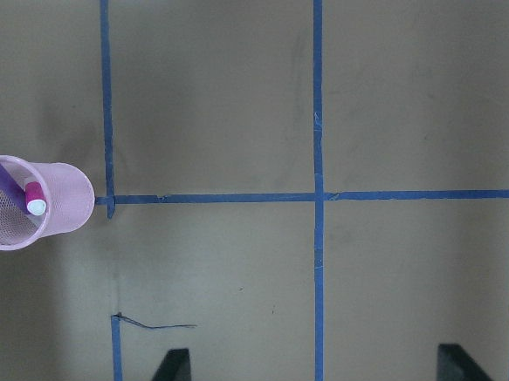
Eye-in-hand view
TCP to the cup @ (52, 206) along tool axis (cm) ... 20.8
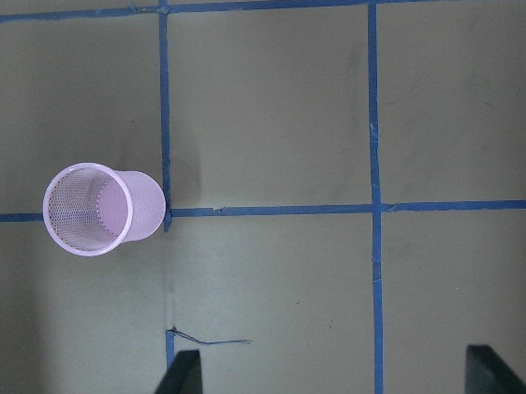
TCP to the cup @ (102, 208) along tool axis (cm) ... 35.3
